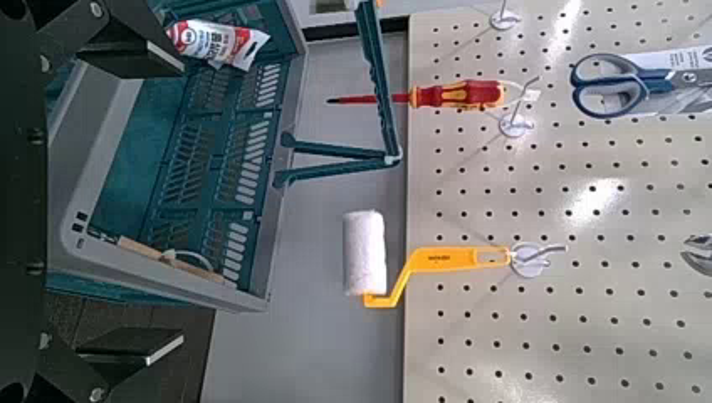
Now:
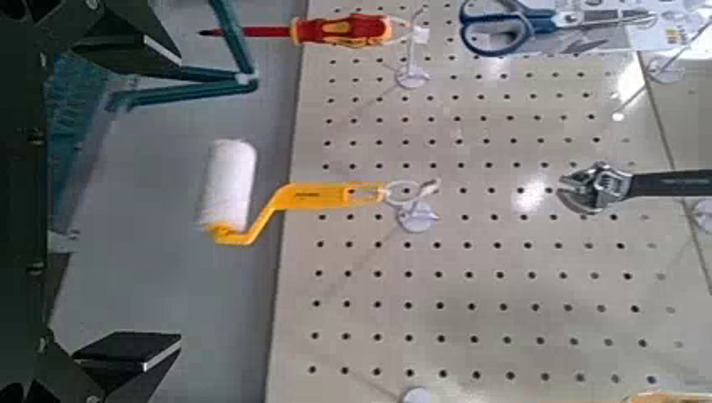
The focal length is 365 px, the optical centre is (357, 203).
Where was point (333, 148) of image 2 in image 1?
[444, 197]
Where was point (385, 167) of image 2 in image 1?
[495, 215]
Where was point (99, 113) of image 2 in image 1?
[270, 190]
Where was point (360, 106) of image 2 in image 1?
[466, 156]
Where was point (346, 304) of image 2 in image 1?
[468, 343]
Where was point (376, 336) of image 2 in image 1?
[497, 373]
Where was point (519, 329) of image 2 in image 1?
[637, 374]
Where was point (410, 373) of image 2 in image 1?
out of view
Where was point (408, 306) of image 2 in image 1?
[526, 346]
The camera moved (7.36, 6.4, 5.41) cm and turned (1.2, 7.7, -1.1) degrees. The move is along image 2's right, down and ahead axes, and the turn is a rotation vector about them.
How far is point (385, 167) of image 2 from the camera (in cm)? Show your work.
Same point in image 1: (495, 215)
Lens distortion: small
Without the rotation = (495, 215) rotated by (-1.2, -7.7, 1.1) degrees = (441, 224)
Shift in y = 224 - 167 = 57 px
Pixels from centre = 224 - 203 = 21 px
Depth = (focal length × move down - pixels from centre × move ahead) / shift = (365 × 6.4 - 21 × 5.41) / 57 = (2336 - 113.61) / 57 = 2222.39 / 57 = 39.0 cm
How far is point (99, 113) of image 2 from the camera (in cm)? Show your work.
Same point in image 1: (270, 190)
Lens distortion: small
Without the rotation = (270, 190) rotated by (-1.2, -7.7, 1.1) degrees = (216, 195)
Shift in x = 216 - 99 = 117 px
Pixels from centre = 216 - 357 = -141 px
Depth = (focal length × move right - pixels from centre × move ahead) / shift = (365 × 7.36 - (-141) × 5.41) / 117 = (2686.4 - (-762.81)) / 117 = 3449.21 / 117 = 29.5 cm
